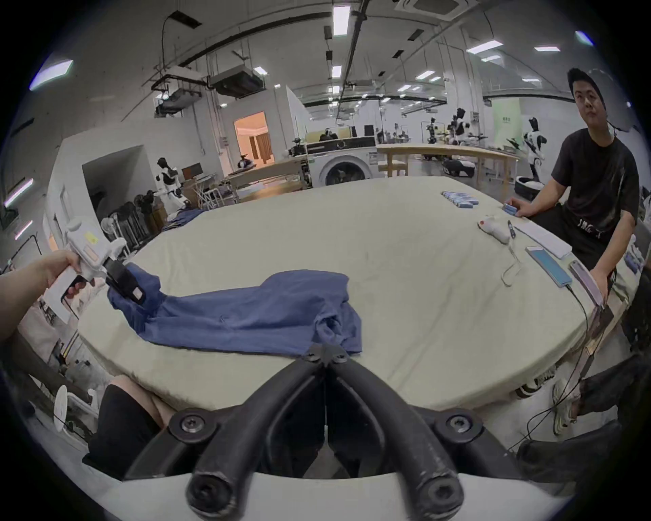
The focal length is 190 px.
Question: how far is point 159,211 from point 225,309 in real life
[cm] Digits only.
Answer: 520.9

Question: Point 422,264 is it farther from camera than point 370,169?
Answer: no

Question: What's the distance to point 436,244 from the camera position? [cm] Digits only.
Answer: 42.5

Question: In this image, which is closer: point 225,309 or point 159,211?
Answer: point 225,309

Question: What's the depth of point 289,313 in this frame? [cm] Digits only.
Answer: 30.1

Question: distance from camera to point 251,162? [cm] Digits only.
Answer: 348.0

Question: What is the Euclidean distance between point 422,264 and point 436,244? [cm] Digits only.
Answer: 9.6

Question: I need the actual distance from point 289,313 to point 370,169, not the on-screen one. [cm] Digits only.
Answer: 153.8

